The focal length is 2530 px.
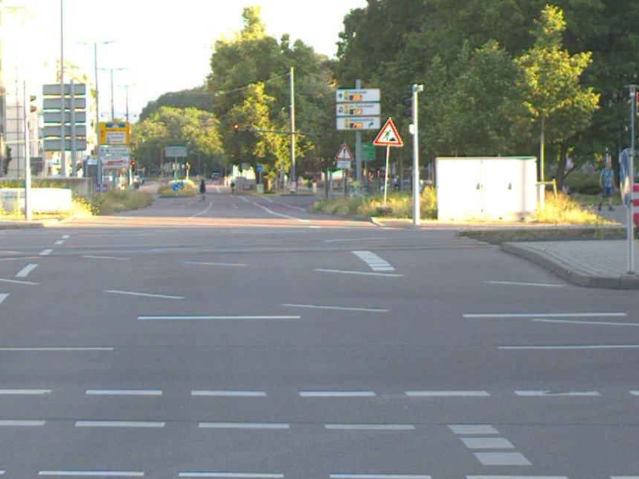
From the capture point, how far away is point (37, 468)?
12.7 meters

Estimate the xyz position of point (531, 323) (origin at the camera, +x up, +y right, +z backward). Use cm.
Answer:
(-73, 185, -2228)

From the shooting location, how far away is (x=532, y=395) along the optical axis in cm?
1655

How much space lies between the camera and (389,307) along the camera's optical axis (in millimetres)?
23976

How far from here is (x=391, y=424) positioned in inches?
589

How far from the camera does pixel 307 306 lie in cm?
2447

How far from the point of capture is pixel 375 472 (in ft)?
41.7

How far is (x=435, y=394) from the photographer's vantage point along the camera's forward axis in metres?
16.5

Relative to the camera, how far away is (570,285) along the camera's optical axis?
2692 centimetres

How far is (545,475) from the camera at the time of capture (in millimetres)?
12528

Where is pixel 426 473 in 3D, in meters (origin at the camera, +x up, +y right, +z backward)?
(-1.16, 0.53, -12.71)
